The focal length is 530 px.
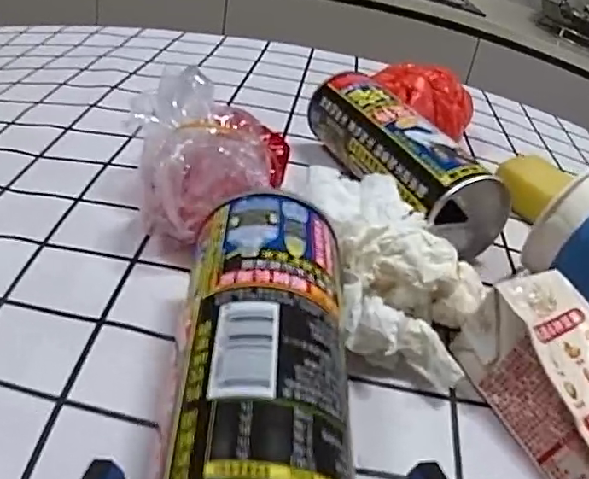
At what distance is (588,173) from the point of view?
0.725 ft

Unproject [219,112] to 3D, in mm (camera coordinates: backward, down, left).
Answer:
(-237, -60, 34)

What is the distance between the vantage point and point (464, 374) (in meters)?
0.191

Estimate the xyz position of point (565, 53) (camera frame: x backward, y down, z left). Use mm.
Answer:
(-1446, -632, -864)

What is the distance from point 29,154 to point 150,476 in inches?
8.61

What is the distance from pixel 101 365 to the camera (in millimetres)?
168

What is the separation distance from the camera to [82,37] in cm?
48.8

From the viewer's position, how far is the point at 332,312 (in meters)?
0.144

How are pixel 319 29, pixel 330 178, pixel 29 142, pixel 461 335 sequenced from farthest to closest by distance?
1. pixel 319 29
2. pixel 29 142
3. pixel 330 178
4. pixel 461 335

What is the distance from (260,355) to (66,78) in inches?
14.06

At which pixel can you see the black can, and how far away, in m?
(259, 403), 0.107 m

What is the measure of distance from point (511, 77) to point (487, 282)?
59.02 inches

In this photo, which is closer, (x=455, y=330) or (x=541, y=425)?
(x=541, y=425)

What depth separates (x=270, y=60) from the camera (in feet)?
1.550

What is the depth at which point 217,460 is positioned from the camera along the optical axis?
0.096 meters

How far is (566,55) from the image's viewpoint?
1447 mm

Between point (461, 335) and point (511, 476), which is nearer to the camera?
point (511, 476)

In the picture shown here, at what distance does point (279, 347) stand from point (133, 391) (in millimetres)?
69
